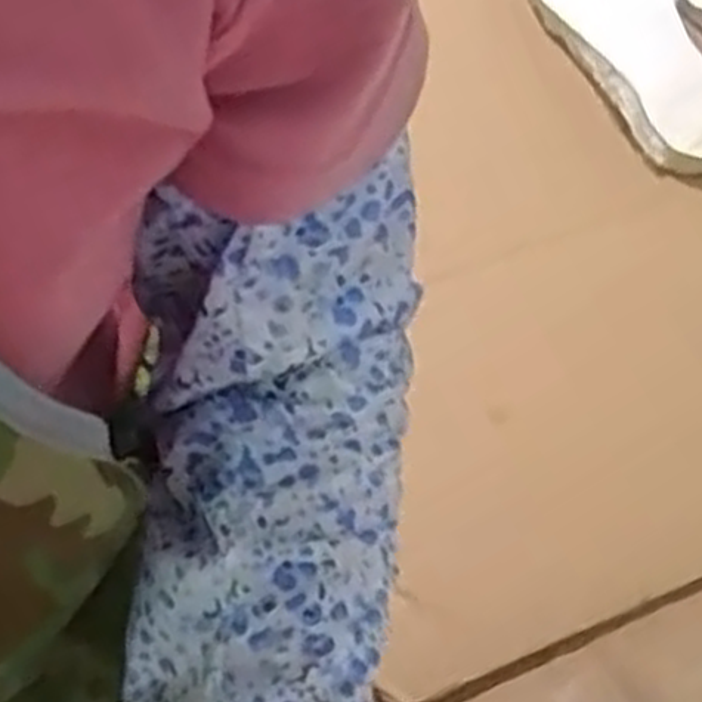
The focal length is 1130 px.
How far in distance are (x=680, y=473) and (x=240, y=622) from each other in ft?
2.162

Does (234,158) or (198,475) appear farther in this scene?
(198,475)

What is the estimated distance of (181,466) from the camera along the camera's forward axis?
1.193 ft

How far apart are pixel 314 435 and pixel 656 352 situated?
623 millimetres

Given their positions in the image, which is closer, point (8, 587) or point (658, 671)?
point (8, 587)

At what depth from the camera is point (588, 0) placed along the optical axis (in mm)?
800

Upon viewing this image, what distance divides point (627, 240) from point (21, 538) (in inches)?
28.78

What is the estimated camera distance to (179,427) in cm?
35.8

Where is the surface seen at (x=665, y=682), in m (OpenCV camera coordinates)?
(0.137, 0.144, 0.478)

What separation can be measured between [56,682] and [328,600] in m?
0.131

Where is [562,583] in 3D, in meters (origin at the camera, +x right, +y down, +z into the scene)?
(0.189, 0.208, 0.993)

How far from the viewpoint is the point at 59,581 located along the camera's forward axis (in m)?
0.287

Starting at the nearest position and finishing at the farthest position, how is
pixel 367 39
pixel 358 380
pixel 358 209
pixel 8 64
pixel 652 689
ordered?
pixel 8 64 < pixel 367 39 < pixel 358 209 < pixel 358 380 < pixel 652 689

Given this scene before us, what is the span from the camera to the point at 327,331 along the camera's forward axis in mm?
330

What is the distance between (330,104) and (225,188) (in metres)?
0.037

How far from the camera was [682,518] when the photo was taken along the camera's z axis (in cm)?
92.1

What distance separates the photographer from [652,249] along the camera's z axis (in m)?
0.887

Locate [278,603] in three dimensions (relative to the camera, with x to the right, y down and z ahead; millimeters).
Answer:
(-21, 74, 331)

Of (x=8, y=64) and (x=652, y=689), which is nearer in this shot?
(x=8, y=64)

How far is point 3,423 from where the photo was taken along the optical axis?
230mm

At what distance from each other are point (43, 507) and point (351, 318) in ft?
0.376

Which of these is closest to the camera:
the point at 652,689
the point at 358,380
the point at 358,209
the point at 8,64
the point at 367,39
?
the point at 8,64

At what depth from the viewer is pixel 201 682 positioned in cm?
34.6
